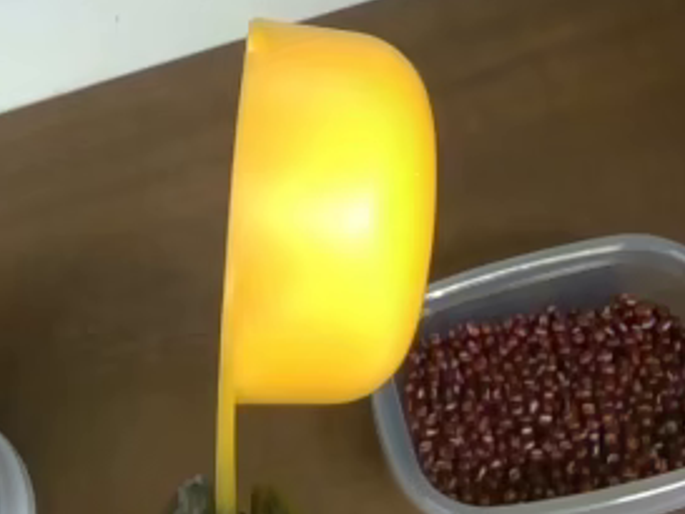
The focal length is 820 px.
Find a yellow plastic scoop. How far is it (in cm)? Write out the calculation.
Pixel: (334, 161)
Edges: (227, 271), (422, 287)
Span in pixels = √((422 - 227)² + (287 - 271)²) = 196 px
Actual span ≈ 2.4 cm
Depth = focal length × actual span / span in pixels = 820 × 2.4 / 196 = 10.0 cm
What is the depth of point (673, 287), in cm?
37.3
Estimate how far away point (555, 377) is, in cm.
37.8
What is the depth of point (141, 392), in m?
0.484
